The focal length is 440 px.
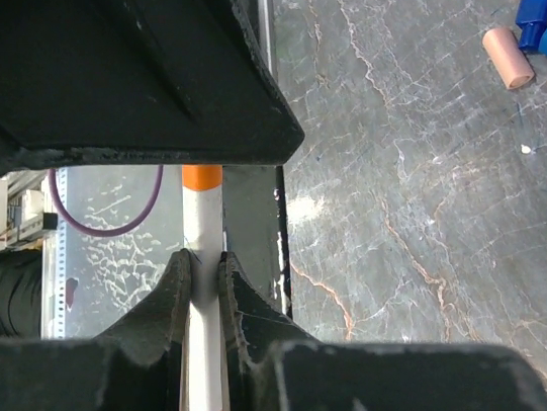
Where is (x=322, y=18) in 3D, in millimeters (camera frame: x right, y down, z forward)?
(34, -137, 331)

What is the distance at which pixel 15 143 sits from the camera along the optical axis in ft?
0.240

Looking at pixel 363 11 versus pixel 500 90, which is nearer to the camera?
pixel 500 90

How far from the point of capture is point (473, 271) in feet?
0.803

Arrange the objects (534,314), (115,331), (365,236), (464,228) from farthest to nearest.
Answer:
(365,236) > (464,228) > (534,314) > (115,331)

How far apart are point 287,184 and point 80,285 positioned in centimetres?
41.8

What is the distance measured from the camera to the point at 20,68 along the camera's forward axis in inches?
2.88

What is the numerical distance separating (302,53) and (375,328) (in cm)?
20.6

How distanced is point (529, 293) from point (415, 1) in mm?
178

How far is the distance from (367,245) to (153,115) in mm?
217

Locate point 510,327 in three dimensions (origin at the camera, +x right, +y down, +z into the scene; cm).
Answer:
(11.5, 6.0, 23.1)

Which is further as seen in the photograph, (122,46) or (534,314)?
(534,314)

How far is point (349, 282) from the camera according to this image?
297mm

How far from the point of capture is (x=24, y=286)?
816 mm

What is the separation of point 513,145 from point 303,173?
0.136m

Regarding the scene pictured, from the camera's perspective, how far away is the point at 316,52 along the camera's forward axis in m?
0.332

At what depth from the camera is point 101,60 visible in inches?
3.35

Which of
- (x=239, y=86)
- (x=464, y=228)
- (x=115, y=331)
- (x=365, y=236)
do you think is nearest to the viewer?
(x=115, y=331)

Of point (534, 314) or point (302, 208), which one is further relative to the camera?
point (302, 208)

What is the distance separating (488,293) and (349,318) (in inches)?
3.43

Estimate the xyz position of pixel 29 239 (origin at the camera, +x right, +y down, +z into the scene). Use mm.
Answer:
(-460, 64, 768)

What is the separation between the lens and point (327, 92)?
0.322m

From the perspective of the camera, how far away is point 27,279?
82.2 centimetres
